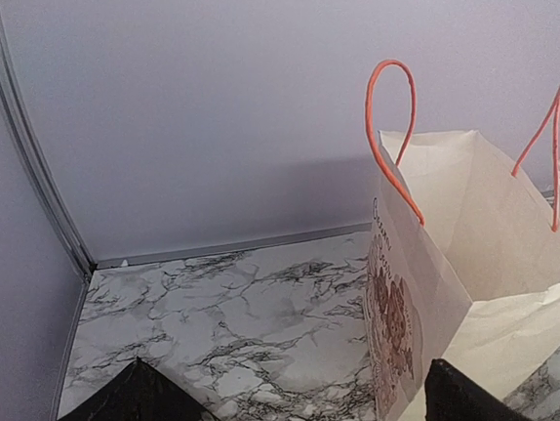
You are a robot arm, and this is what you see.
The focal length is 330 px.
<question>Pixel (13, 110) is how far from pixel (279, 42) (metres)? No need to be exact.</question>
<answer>approx 0.43 metres</answer>
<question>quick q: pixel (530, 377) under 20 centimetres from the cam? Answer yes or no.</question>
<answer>no</answer>
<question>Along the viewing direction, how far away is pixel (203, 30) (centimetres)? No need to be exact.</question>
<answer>About 40 centimetres from the camera.</answer>
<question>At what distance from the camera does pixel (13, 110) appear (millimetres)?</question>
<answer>About 386 millimetres from the camera.</answer>
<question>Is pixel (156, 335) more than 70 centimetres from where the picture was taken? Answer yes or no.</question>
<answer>no</answer>
